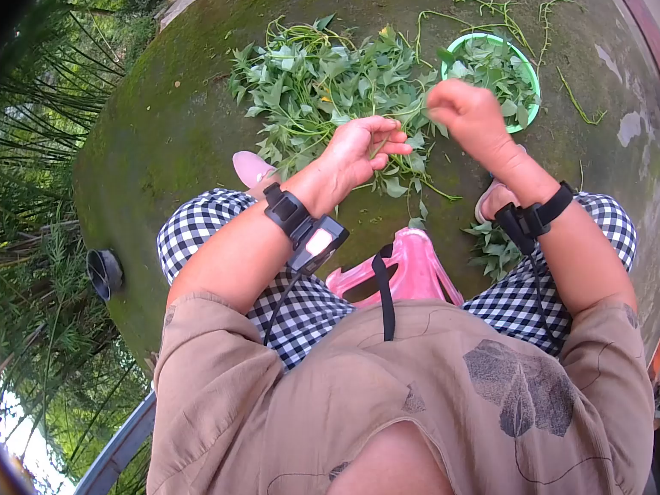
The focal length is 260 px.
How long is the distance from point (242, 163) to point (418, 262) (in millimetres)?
573

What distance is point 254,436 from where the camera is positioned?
0.150 meters

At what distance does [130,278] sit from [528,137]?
187.7cm

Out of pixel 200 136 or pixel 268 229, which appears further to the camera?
pixel 200 136

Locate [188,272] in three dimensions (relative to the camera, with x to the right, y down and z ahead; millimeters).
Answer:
(-153, 26, 255)

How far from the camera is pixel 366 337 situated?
29.4cm

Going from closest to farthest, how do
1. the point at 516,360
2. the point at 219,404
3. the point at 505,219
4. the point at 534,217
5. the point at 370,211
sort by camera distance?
the point at 219,404, the point at 516,360, the point at 534,217, the point at 505,219, the point at 370,211

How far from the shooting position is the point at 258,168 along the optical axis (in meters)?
0.709

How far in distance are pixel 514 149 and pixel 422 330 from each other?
23.6cm

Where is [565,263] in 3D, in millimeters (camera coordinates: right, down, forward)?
(259, 18, 204)

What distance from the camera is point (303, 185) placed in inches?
11.42

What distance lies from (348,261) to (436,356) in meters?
0.585

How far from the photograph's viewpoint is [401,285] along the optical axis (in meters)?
0.527

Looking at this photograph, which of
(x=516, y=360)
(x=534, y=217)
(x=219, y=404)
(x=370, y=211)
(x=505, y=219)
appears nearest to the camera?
(x=219, y=404)

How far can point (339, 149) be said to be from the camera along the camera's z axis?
0.300 m

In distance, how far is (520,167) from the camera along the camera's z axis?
0.221m

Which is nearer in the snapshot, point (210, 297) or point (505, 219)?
point (210, 297)

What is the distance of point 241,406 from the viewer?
0.544 ft

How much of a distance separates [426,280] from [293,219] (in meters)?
0.347

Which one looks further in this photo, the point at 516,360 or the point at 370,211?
the point at 370,211

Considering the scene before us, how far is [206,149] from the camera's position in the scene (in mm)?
796

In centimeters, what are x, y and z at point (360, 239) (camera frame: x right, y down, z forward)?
(8.9, -2.3, 76.5)

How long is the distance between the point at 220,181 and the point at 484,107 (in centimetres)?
82.9
